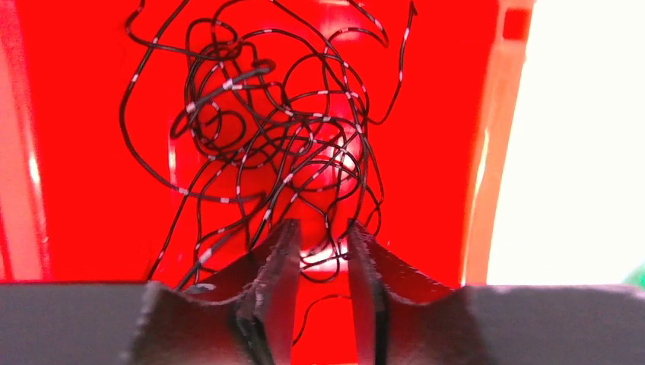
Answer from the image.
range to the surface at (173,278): 15.9cm
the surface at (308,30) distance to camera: 14.4cm
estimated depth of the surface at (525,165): 17.4cm
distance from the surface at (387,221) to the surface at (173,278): 10.9cm
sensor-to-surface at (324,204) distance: 16.2cm
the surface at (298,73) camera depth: 14.8cm
